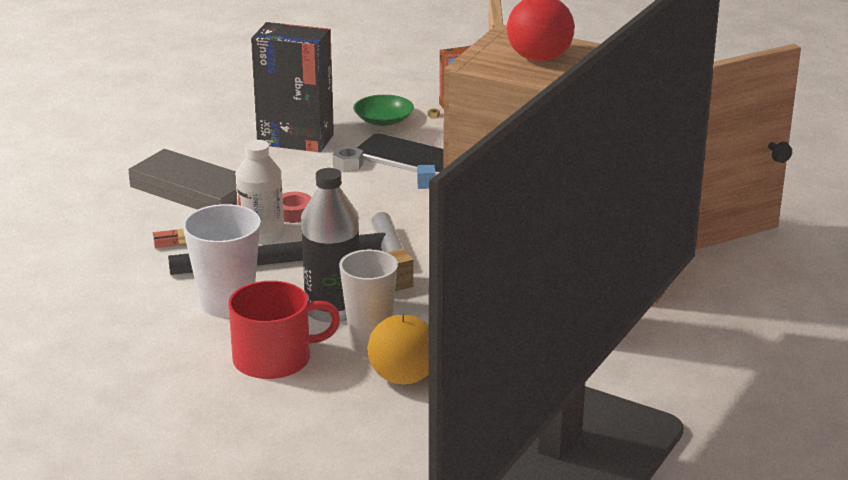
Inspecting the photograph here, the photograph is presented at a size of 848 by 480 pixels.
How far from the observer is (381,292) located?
1807 millimetres

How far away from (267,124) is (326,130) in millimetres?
85

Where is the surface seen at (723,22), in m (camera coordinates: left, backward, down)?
(-0.510, -2.727, -0.370)

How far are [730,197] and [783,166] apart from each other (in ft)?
0.28

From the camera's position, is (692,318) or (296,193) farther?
(296,193)

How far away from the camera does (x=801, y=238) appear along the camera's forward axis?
208.7cm

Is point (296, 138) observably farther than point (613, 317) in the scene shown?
Yes

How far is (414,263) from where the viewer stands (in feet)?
6.67

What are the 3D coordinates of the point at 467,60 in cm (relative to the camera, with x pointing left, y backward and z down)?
(-5.3, -194.3, -21.8)

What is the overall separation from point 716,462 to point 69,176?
3.374 feet

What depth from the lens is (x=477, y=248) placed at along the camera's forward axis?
132.4cm

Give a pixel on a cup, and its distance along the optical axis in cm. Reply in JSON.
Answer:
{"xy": [219, 257], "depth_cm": 186.7}

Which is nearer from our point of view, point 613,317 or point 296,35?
point 613,317

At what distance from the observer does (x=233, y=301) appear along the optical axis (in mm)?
1822

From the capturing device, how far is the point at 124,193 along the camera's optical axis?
7.196 feet

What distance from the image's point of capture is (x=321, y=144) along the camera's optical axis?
90.41 inches

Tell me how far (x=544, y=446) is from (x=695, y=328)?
0.33 metres

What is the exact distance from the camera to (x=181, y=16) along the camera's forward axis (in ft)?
9.02
